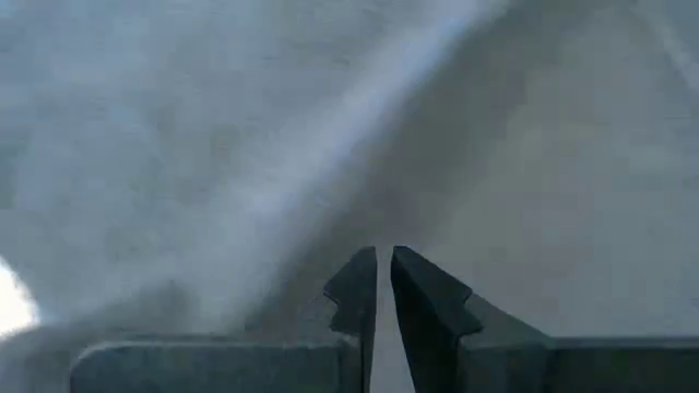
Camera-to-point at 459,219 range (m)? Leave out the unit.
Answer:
0.158
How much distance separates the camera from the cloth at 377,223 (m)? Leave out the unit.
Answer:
0.152
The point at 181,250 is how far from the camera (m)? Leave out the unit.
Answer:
0.138
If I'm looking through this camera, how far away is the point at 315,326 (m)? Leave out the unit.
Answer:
0.060
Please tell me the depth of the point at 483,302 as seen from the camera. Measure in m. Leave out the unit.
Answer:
0.069
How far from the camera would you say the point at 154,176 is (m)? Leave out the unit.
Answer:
0.140
